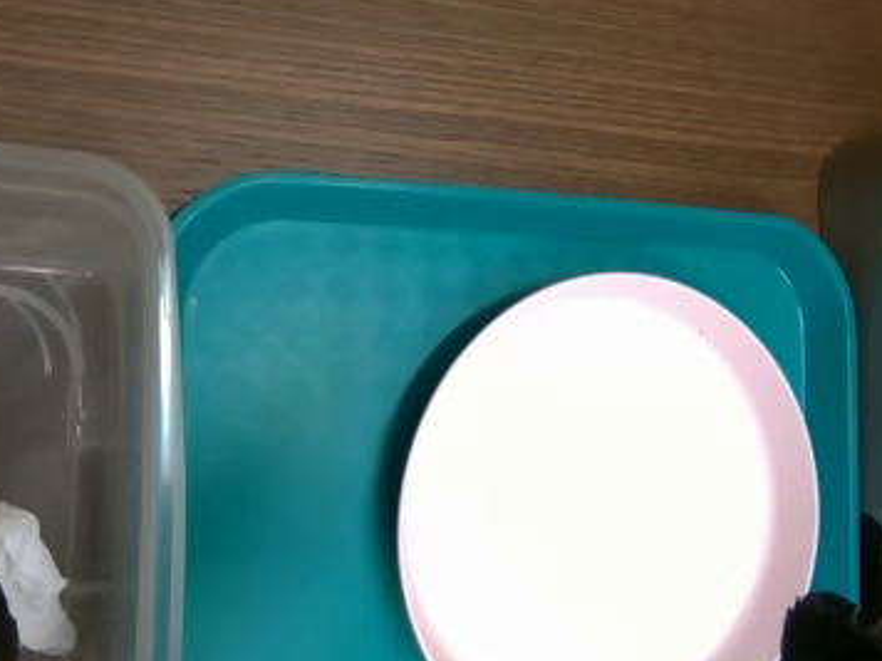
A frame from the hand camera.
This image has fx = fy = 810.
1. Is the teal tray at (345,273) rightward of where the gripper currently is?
nope
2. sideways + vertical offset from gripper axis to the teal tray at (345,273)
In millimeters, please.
left: 20 mm, down: 36 mm
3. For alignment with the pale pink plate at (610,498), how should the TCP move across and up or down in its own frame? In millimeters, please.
right: 85 mm, down: 129 mm
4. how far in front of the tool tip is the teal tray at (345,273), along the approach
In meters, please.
0.205 m
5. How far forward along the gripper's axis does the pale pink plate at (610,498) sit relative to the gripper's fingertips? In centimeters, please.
19.3 cm
